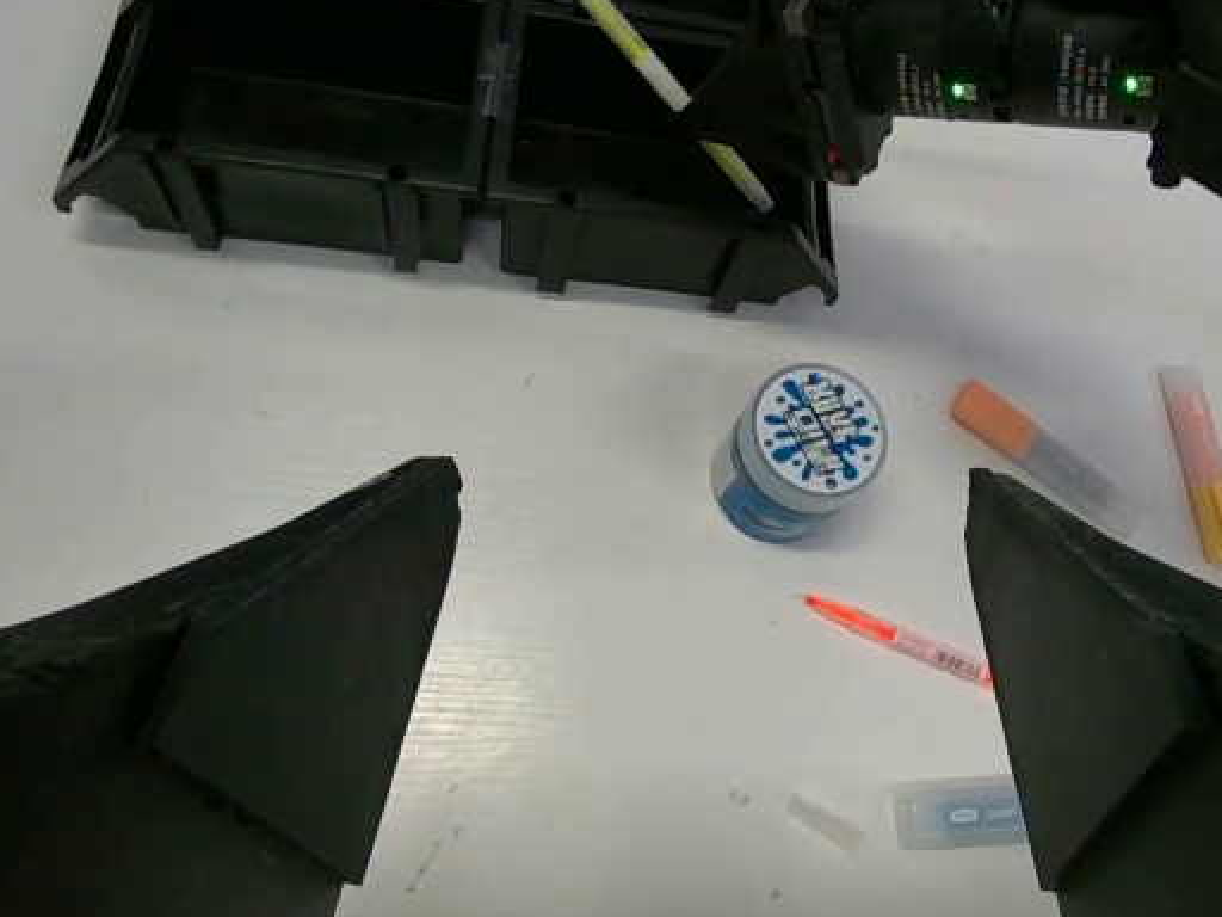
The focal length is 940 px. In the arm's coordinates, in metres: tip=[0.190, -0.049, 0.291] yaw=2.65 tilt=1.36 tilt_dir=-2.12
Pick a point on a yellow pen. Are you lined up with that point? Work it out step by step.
Yellow pen: at (753, 187)
Going straight down, the gripper lands at: (540, 715)
Error right in the image ~ 0.067 m
Error up in the image ~ 0.237 m
Image right, in the arm's axes = (cos(yaw), sin(yaw)) = (cos(2.65), sin(2.65)) = (-0.882, 0.472)
Image up, in the arm's axes = (-sin(yaw), cos(yaw)) = (-0.472, -0.882)
Move = error right * image right + error up * image up = 0.067 * (-0.882, 0.472) + 0.237 * (-0.472, -0.882) = (-0.171, -0.177) m
Goal = tip + move = (0.190, -0.049) + (-0.171, -0.177) = (0.019, -0.226) m
Length of the move = sqrt((-0.171)**2 + (-0.177)**2) = 0.246 m
Lined up (within 0.02 m)? 0.246 >= 0.02, so no
